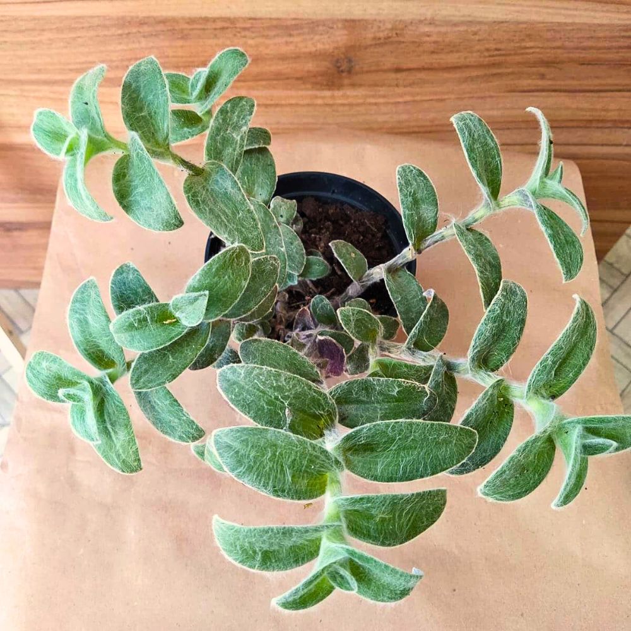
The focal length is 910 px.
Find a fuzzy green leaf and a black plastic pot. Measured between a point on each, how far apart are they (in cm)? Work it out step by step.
Fuzzy green leaf: pixel (404, 450), depth ≈ 33.6 cm
Black plastic pot: pixel (338, 195), depth ≈ 52.6 cm
Difference across the image ≈ 12.1 cm
Depth difference = 52.6 − 33.6 = 19.0 cm
Distance = √(difference across the image² + depth difference²) = √(12.1² + 19.0²) = 22.5 cm
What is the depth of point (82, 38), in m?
0.547
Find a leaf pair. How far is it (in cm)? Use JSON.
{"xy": [88, 409], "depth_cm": 36.4}
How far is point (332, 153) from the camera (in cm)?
60.3
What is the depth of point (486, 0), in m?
0.529
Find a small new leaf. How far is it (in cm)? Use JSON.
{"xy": [565, 356], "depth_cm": 35.6}
